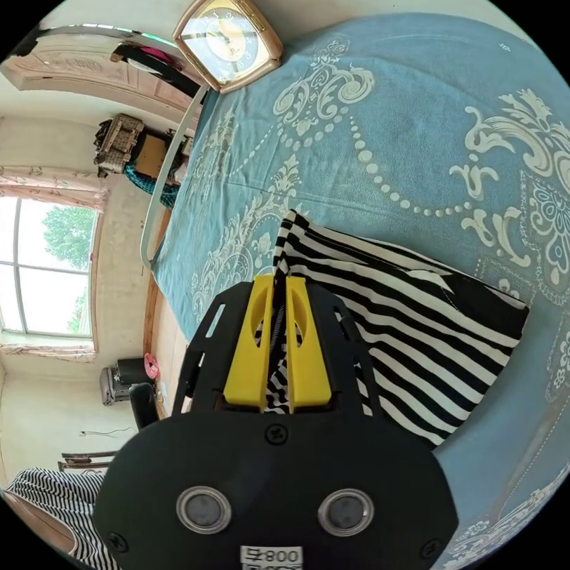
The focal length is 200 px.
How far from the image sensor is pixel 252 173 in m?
0.386

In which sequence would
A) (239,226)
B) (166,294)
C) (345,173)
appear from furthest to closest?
1. (166,294)
2. (239,226)
3. (345,173)

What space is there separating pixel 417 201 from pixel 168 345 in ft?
10.131

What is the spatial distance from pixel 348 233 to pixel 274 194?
171 mm

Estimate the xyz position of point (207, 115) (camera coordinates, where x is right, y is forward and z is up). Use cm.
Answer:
(-32.5, 60.9, 72.1)

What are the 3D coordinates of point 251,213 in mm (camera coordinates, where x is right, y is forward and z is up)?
(-66, 374, 144)

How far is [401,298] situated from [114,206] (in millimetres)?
3207

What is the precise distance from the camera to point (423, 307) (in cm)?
16.1

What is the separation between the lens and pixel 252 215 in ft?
1.219

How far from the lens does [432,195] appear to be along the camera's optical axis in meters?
0.170

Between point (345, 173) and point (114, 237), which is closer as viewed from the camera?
point (345, 173)

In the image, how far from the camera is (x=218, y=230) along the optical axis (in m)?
0.457

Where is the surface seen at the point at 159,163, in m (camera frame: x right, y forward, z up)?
(-1.361, 1.634, 1.328)

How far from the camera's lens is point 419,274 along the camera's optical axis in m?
0.163

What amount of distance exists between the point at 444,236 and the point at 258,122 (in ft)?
1.583

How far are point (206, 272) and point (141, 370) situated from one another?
12.487 feet

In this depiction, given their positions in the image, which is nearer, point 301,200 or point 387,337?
point 387,337

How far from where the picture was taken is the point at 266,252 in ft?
1.116

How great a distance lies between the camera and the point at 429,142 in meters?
0.164

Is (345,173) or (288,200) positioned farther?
(288,200)

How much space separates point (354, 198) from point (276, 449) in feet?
0.875

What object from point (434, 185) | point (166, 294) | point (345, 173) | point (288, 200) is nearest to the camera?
point (434, 185)

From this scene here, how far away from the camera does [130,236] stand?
231.7 cm
